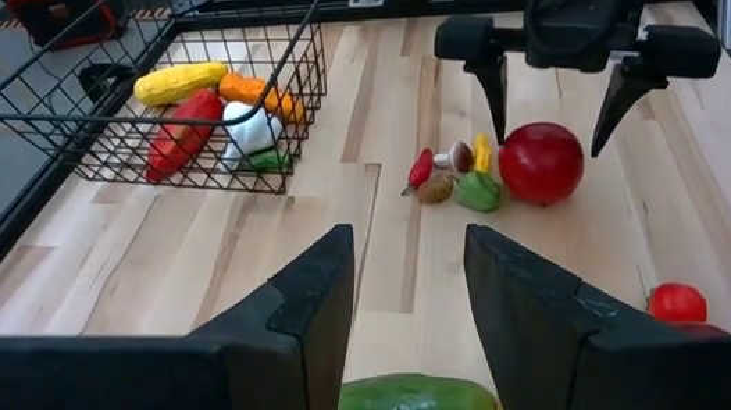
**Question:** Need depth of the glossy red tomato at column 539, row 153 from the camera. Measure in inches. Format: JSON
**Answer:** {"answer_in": 14.2}

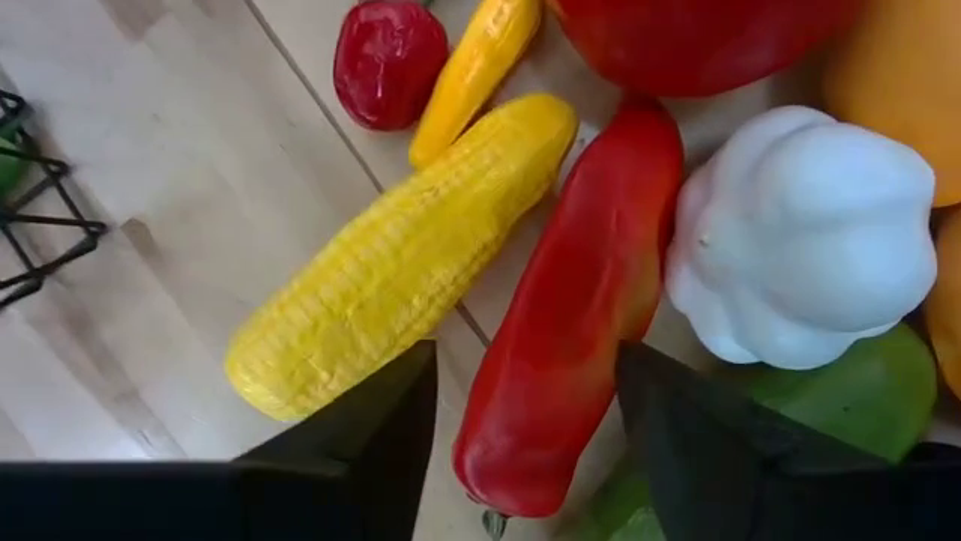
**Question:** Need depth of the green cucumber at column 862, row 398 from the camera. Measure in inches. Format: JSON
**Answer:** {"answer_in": 4.5}

